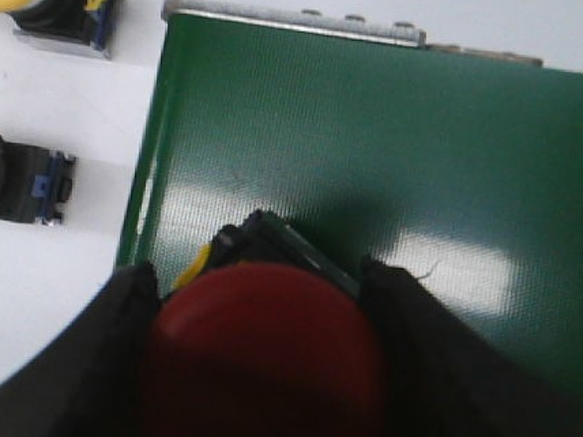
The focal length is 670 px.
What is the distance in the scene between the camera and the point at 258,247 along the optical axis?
0.496 feet

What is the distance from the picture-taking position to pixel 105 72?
0.270 meters

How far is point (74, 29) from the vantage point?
0.238 metres

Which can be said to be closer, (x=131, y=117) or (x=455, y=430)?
(x=455, y=430)

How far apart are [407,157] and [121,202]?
0.417 feet

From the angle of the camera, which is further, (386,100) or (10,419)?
(386,100)

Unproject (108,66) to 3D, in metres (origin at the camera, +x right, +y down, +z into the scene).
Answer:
(-0.076, -0.063, 0.270)

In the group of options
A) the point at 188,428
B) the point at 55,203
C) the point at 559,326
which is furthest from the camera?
the point at 55,203

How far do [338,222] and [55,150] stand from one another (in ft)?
0.397

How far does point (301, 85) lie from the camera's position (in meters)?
0.195

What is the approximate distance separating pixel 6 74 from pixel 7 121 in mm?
21

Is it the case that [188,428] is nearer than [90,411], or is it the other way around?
[90,411]

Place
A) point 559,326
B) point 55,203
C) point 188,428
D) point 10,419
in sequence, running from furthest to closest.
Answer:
point 55,203
point 559,326
point 188,428
point 10,419

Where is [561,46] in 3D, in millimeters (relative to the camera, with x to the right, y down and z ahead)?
(103, -66, 258)

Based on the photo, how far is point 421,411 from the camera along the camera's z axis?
95mm

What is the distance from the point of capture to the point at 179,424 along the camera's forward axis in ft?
0.344

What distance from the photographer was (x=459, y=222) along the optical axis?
0.191 m

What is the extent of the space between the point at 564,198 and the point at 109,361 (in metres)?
0.141

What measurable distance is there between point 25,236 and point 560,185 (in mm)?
200

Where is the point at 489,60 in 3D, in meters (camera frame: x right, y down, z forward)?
(0.056, -0.045, 0.192)

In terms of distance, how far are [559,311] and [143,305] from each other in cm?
12.1

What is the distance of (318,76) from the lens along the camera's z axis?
19.4cm

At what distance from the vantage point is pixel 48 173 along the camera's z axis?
0.805 ft
